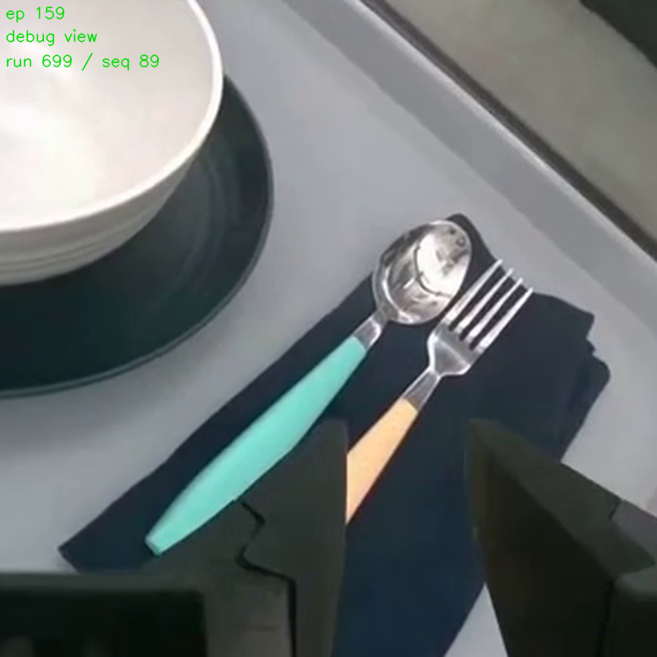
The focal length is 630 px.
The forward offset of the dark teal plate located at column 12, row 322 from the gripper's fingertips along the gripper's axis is 106 mm.
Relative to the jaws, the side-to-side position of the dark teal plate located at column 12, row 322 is 124 mm to the left.
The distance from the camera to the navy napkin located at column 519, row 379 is 283 mm.
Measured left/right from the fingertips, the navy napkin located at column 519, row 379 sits 67 mm to the right.
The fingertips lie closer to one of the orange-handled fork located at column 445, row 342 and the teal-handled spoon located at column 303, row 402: the teal-handled spoon.
